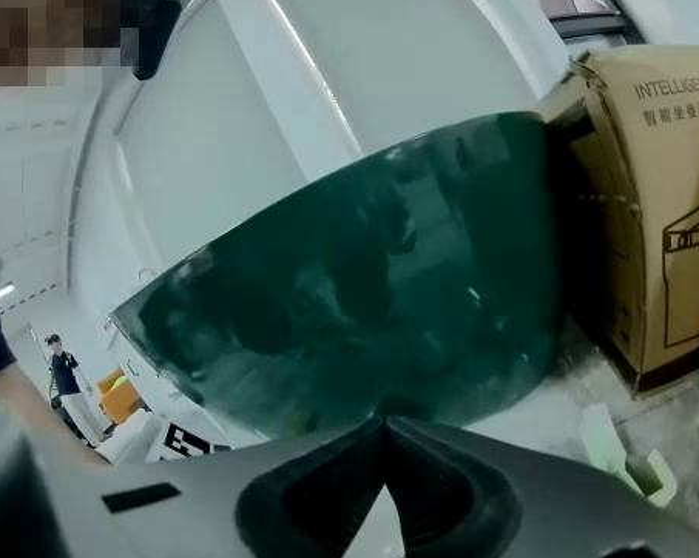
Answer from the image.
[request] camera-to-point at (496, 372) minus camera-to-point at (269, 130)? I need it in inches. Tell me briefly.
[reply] Around -27.9 inches, I think.
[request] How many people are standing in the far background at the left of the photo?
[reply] One person is standing in the far background at the left.
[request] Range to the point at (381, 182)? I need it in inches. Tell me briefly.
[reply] That's 9.9 inches.
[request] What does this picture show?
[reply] A wide-angle view past a gripper shows a large glossy dark green object beside a printed cardboard box in a bright white room, with a person standing in the background.
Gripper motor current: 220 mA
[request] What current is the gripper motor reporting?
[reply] 220 mA
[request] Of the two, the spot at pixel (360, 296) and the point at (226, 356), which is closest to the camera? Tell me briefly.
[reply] I'd say the spot at pixel (360, 296).
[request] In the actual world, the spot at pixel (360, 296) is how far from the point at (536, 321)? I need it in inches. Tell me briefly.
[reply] I'd say 11.4 inches.
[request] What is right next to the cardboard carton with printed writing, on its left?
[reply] A large, glossy dark green object is right next to the carton, on its left.
